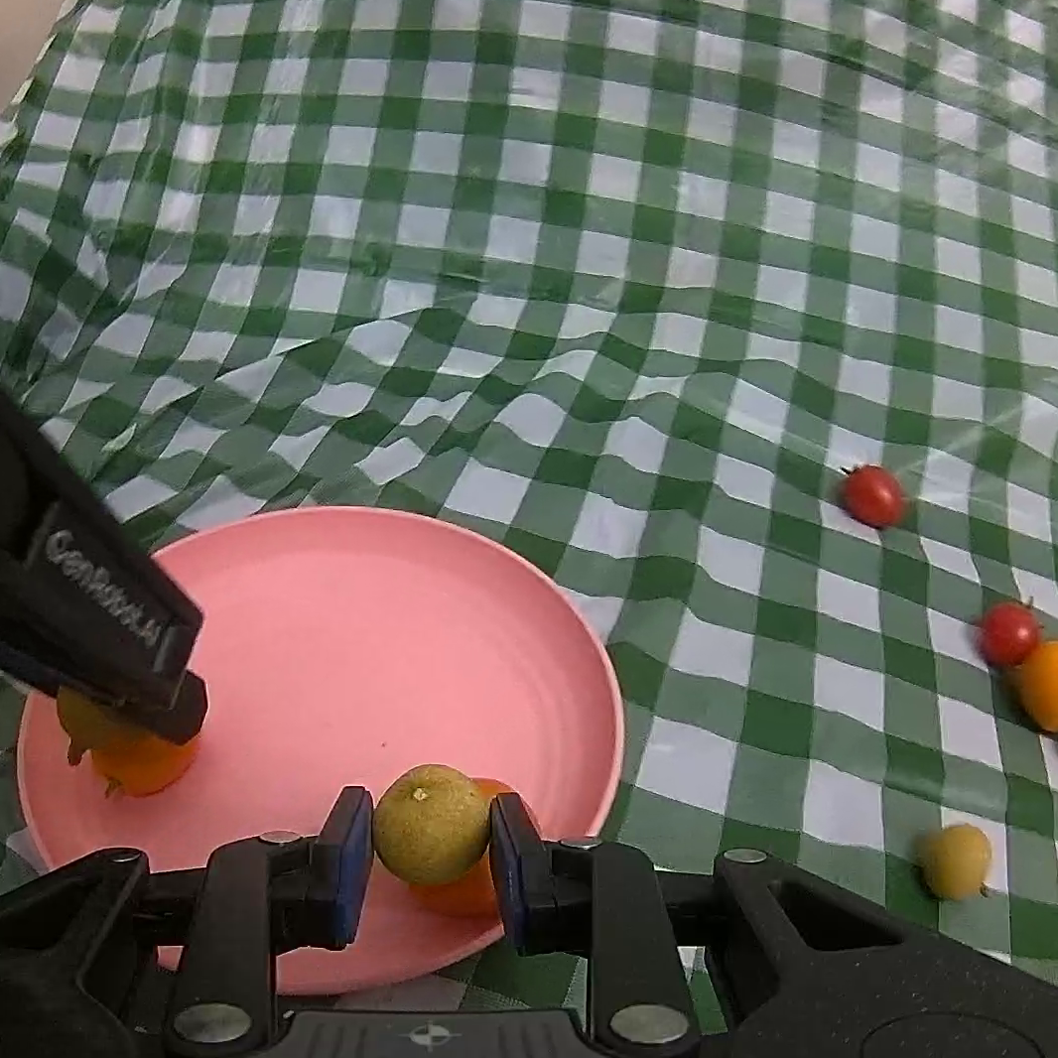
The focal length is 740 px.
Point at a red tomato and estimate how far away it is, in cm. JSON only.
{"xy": [873, 495], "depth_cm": 32.9}
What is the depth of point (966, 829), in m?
0.20
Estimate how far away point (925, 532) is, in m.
0.34
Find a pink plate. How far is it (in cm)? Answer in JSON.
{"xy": [366, 643], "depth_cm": 27.5}
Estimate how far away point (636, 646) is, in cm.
28.3
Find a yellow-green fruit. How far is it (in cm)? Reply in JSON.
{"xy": [432, 818], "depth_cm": 13.3}
